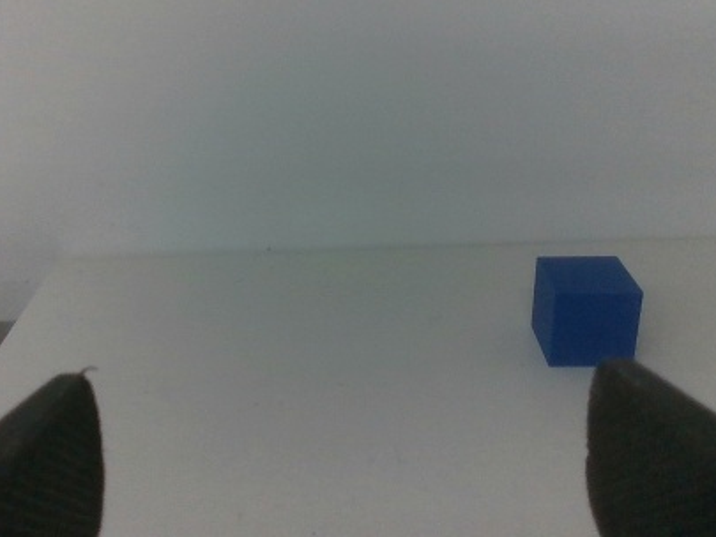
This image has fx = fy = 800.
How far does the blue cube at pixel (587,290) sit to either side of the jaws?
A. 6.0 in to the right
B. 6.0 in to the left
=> A
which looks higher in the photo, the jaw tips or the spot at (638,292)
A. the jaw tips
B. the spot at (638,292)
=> B
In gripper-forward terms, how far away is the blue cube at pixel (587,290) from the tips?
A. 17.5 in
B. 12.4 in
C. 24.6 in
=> B
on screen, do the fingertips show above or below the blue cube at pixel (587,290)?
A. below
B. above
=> A
